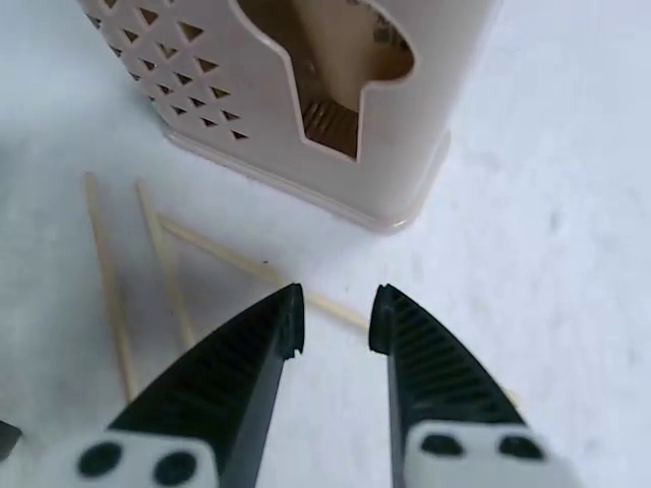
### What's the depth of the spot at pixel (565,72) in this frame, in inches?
Approx. 9.5 in

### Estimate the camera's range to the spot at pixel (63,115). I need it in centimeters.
Approx. 25.1 cm

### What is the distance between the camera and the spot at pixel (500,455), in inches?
Approx. 2.9 in

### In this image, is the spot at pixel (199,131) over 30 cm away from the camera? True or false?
False

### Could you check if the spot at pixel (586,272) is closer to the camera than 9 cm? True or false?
False

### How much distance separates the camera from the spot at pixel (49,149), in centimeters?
Approx. 24.4 cm

